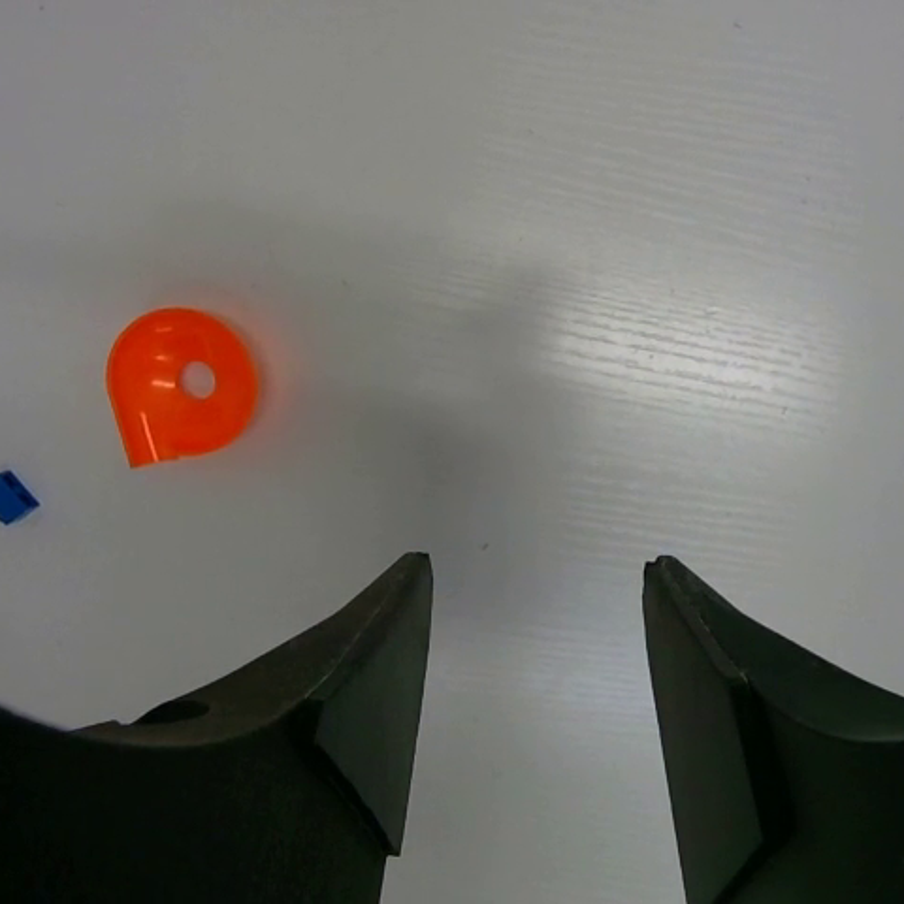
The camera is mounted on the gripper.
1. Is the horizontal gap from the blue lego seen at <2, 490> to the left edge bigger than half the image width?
No.
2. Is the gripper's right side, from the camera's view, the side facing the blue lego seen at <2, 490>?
No.
